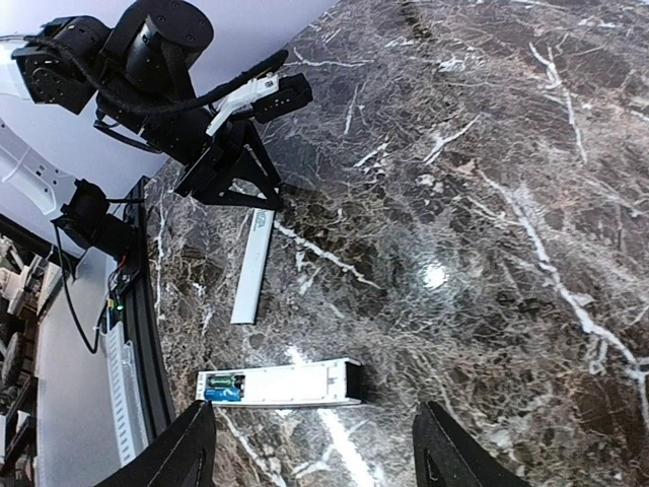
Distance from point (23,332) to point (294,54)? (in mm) approx 2094mm
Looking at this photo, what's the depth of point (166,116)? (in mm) I'd estimate 270mm.
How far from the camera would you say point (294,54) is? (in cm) Somewhere near 55cm.
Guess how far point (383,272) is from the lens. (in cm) Looks like 26cm.
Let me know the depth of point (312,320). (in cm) Point (312,320) sits about 28cm away.
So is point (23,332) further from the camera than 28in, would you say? yes
